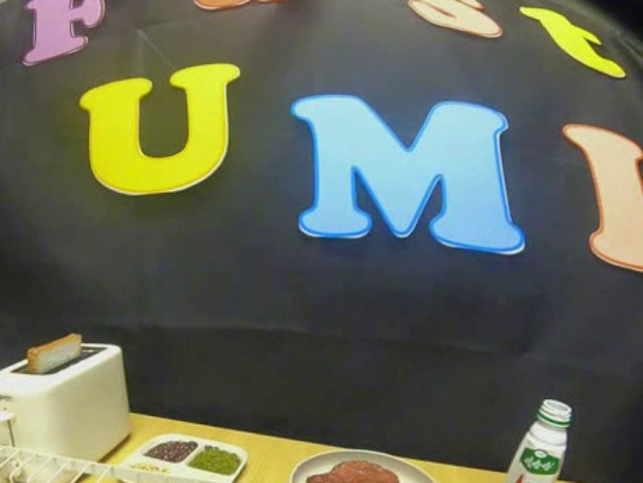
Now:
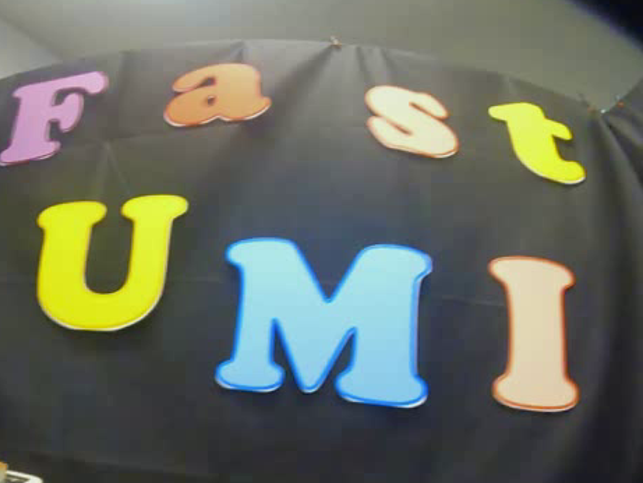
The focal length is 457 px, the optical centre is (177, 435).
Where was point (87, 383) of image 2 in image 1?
[159, 249]
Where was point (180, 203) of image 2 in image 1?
[231, 69]
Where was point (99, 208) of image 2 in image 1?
[144, 83]
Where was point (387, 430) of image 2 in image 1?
[487, 281]
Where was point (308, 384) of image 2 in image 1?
[400, 229]
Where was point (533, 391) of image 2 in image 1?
[628, 250]
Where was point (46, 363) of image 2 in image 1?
[110, 235]
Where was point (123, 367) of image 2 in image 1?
[195, 228]
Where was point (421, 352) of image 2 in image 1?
[512, 201]
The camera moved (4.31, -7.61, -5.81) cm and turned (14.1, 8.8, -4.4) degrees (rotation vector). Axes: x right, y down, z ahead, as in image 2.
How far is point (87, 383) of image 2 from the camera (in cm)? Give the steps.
In image 1: (159, 249)
Lens distortion: too large to triangulate
Depth ≈ 87.1 cm
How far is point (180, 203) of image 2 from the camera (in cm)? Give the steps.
In image 1: (231, 69)
Lens distortion: too large to triangulate
Depth ≈ 77.3 cm
